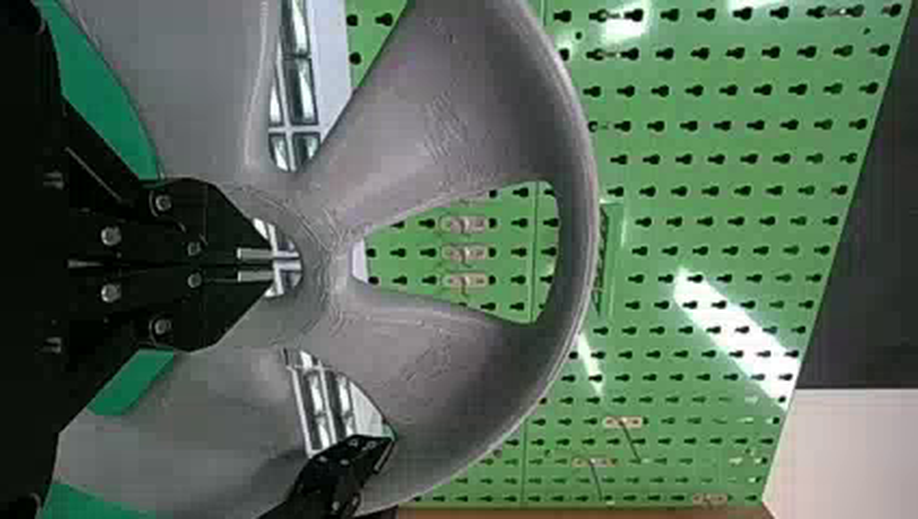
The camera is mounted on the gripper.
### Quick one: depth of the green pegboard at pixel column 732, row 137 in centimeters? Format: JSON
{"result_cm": 69.8}

